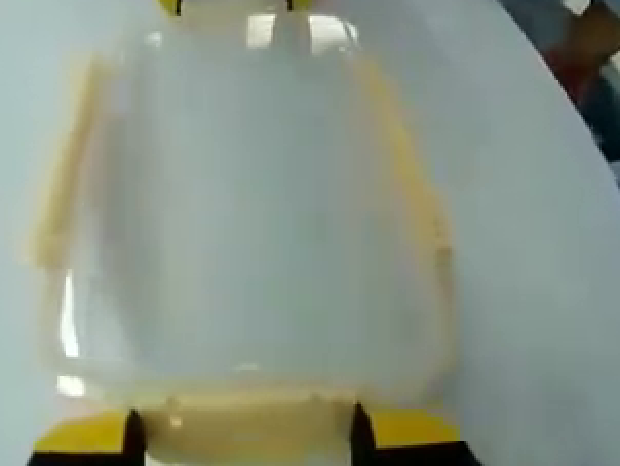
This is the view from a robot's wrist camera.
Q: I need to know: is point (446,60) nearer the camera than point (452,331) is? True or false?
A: False.
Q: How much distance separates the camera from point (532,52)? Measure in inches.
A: Somewhere near 10.6 in.
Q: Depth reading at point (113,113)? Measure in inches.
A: Maybe 8.2 in.
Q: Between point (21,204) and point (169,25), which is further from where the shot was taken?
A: My answer is point (169,25).
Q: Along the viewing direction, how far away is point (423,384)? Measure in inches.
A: 7.2 in from the camera.
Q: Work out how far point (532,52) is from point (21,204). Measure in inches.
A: Straight line: 13.6 in.
